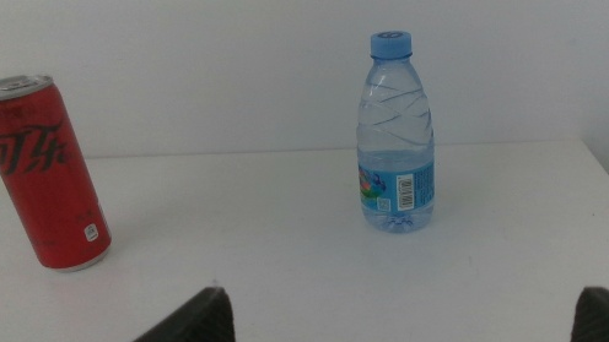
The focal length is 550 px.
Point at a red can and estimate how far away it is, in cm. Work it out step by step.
Location: (25, 121)
Edges: (8, 78), (78, 268)
Size in the image = sqrt((78 - 8)^2 + (268 - 78)^2) = 202 px
Actual size: about 15.6 cm
Depth = focal length * actual size / size in the image = 550 * 15.6 / 202 = 42.5 cm
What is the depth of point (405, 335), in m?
0.37
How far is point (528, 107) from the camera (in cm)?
61.6
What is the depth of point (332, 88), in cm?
61.7
